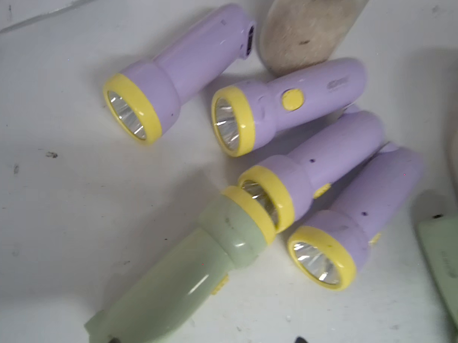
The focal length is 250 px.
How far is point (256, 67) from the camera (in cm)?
22.0
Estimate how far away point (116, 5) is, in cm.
20.8
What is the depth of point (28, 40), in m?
0.189
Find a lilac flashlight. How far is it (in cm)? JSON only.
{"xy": [147, 93], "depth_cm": 15.1}
